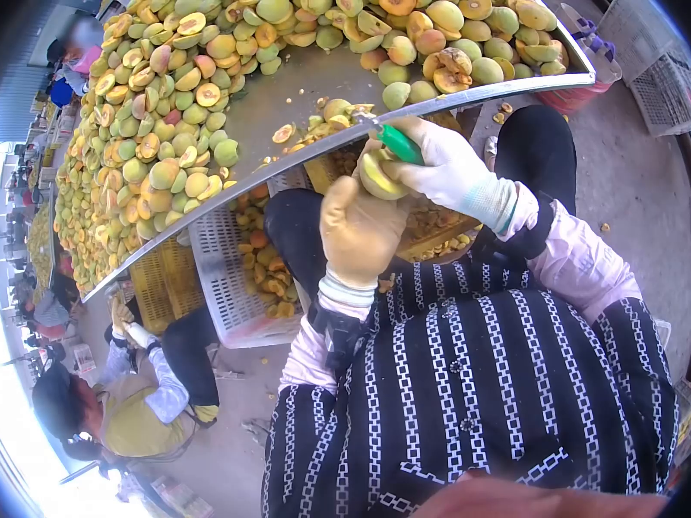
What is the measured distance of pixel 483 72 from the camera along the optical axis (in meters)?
0.30

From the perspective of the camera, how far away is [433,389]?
0.19m

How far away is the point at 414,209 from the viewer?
70.2 centimetres

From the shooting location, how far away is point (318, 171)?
60.9 cm

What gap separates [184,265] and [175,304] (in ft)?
0.58

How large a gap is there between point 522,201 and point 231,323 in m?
0.84

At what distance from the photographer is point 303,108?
1.492ft

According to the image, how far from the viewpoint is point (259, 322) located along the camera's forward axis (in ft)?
2.96

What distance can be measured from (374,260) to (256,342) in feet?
1.84

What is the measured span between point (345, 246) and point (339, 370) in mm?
144

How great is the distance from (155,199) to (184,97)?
9.77 inches

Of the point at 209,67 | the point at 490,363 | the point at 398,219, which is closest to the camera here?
the point at 490,363

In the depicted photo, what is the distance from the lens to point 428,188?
225 mm

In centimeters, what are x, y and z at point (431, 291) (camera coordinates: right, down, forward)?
(11.6, 4.4, 34.0)

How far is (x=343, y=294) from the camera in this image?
298mm

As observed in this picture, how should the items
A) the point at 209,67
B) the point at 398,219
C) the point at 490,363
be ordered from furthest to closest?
the point at 209,67 > the point at 398,219 > the point at 490,363

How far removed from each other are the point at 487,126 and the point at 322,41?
1.898 feet

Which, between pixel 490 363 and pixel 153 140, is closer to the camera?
pixel 490 363

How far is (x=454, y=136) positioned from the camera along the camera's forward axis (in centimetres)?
21.3

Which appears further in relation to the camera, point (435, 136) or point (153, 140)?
point (153, 140)

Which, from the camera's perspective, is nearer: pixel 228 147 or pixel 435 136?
pixel 435 136

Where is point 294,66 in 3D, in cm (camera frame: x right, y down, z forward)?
(-11.1, -42.0, 45.6)

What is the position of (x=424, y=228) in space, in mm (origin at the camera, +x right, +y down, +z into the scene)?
(218, -85, 708)
